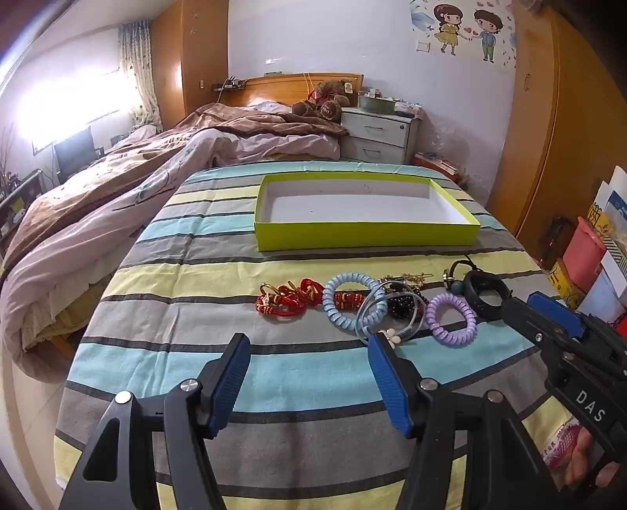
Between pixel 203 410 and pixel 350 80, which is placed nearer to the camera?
pixel 203 410

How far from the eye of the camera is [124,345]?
153mm

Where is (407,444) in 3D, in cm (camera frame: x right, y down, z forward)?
(6.0, 10.6, 11.4)

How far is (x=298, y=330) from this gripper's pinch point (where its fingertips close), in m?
0.05

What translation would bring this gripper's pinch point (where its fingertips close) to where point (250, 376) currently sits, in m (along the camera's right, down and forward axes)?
(-0.041, 0.034, 0.020)

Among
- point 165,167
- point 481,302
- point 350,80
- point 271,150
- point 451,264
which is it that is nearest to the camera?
point 481,302

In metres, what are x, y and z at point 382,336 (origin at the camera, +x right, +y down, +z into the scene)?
(0.035, 0.030, 0.112)

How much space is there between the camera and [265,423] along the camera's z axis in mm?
127

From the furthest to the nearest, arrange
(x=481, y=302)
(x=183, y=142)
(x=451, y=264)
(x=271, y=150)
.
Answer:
(x=183, y=142)
(x=271, y=150)
(x=451, y=264)
(x=481, y=302)

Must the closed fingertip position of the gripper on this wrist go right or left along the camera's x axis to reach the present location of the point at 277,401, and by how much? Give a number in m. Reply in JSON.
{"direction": "left", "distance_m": 0.021}

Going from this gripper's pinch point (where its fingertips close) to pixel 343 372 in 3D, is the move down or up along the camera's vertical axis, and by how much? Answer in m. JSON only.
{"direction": "down", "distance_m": 0.033}

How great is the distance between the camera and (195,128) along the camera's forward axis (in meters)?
1.52

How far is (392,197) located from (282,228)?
22.0cm

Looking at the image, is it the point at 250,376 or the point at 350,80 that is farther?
the point at 350,80

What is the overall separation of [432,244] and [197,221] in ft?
1.00

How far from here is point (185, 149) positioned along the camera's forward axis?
60.8 cm

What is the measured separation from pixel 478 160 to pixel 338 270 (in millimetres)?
1671

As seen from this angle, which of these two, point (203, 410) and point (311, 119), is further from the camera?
point (311, 119)

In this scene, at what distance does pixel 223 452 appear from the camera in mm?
110

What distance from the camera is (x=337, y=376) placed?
15.3cm

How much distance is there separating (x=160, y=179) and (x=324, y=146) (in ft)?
2.75

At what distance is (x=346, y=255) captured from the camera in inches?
9.86

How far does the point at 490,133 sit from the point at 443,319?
167.8 centimetres

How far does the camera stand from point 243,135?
0.89m

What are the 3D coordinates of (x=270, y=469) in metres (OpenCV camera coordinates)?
(-0.023, 0.113, 0.104)

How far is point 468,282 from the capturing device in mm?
201

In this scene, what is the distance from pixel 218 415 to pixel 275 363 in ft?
0.30
